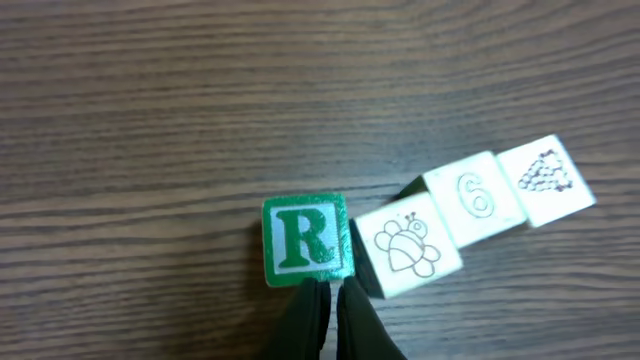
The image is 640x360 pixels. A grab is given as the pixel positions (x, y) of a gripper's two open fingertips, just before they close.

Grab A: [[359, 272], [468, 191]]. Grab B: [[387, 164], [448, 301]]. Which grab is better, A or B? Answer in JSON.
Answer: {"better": "B", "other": "too_narrow"}

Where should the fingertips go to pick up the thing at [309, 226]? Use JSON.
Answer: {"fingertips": [[394, 163], [440, 304]]}

